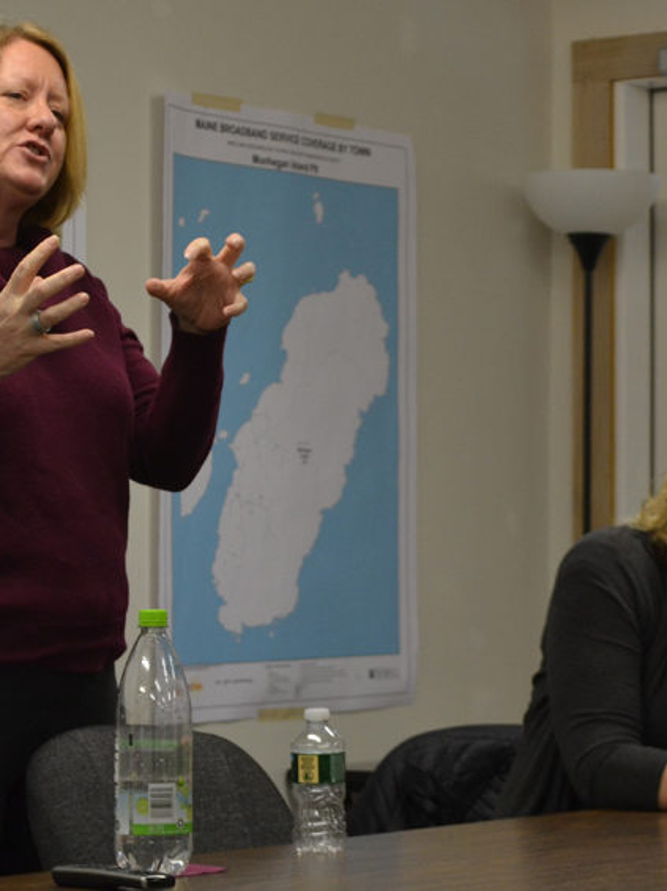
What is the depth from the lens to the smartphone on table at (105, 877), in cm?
272.3
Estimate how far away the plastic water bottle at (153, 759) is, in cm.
305.8
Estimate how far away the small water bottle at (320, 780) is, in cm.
334.4
